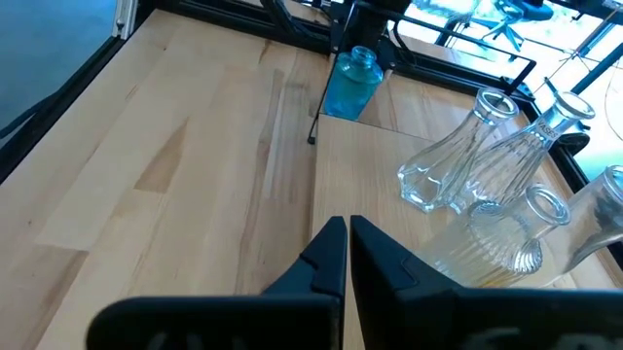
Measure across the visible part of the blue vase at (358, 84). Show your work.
Actual size: about 6.0 cm
Opposite edges: (332, 75), (374, 90)
Apparent size = sqrt((374 - 332)^2 + (90 - 75)^2) = 45 px
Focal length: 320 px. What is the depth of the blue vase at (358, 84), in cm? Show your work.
Distance = focal length * actual size / apparent size = 320 * 6.0 / 45 = 42.7 cm
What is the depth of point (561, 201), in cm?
19.8
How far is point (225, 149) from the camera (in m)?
0.376
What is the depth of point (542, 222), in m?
0.195
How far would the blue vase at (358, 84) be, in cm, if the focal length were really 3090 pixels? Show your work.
Distance = focal length * actual size / apparent size = 3090 * 6.0 / 45 = 412.0 cm
